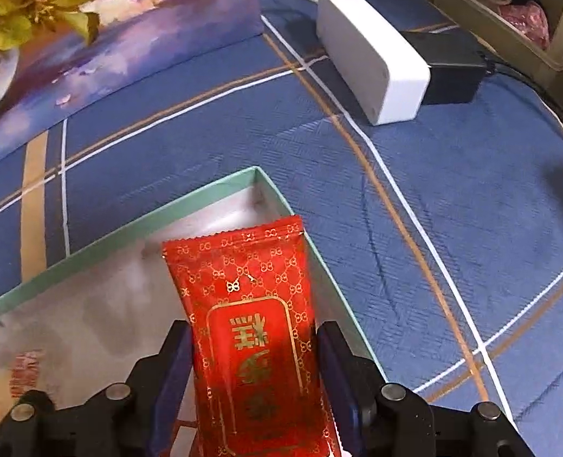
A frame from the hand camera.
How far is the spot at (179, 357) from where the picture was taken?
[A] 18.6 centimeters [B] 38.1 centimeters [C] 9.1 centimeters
[C] 9.1 centimeters
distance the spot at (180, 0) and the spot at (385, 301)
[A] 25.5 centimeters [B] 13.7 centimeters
[A] 25.5 centimeters
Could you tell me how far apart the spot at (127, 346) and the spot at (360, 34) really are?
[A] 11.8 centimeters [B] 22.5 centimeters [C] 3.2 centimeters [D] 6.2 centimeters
[B] 22.5 centimeters
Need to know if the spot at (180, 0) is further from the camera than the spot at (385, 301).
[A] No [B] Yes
[B] Yes
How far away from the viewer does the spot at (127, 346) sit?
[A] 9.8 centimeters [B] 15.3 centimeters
[B] 15.3 centimeters
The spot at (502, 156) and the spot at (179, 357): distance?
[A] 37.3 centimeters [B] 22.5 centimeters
[B] 22.5 centimeters
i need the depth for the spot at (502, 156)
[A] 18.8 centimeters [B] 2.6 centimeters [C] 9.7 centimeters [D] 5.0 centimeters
[A] 18.8 centimeters
